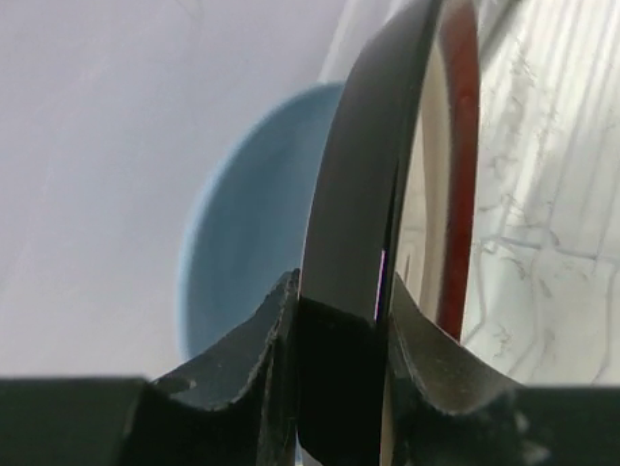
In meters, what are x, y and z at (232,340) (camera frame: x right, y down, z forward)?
(-0.014, 0.019, 0.096)

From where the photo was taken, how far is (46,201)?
279mm

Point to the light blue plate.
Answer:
(251, 229)

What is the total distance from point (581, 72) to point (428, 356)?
1.096ft

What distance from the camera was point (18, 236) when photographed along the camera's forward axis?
278mm

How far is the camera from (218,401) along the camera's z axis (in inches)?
2.56

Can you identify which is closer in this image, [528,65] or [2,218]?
[2,218]

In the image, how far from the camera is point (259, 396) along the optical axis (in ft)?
0.251

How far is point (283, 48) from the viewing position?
1.078ft

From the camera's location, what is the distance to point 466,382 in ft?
0.238

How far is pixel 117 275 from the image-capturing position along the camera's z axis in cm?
32.5

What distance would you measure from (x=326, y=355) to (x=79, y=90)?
214 millimetres

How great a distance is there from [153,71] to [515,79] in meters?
0.249

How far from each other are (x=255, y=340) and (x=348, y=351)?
2.3 centimetres

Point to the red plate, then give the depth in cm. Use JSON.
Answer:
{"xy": [366, 160], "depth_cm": 10.9}

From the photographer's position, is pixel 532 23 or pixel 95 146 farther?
pixel 532 23

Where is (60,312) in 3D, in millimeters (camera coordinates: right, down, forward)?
(-141, 45, 311)

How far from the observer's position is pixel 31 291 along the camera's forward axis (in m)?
0.295
